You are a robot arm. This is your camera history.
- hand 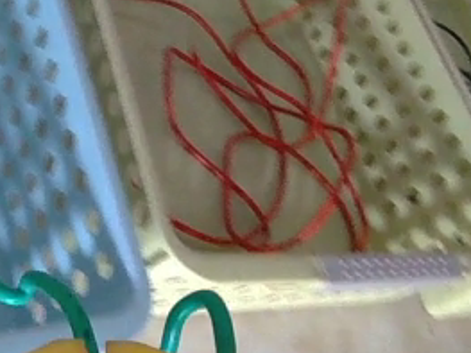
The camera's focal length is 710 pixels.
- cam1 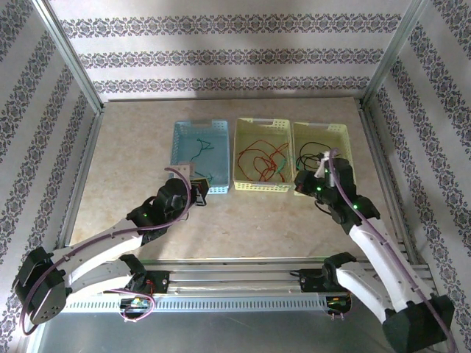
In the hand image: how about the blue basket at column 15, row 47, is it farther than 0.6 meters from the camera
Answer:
no
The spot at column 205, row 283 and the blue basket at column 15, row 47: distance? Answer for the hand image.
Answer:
I'd say 0.119 meters.
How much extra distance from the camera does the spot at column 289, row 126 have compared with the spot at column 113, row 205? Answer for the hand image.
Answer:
About 0.205 meters.
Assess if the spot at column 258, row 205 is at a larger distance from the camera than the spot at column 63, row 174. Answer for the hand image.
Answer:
yes
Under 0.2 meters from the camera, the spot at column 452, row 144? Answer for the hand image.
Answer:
no
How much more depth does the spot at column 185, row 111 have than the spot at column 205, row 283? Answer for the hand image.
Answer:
The spot at column 185, row 111 is 0.148 meters farther back.
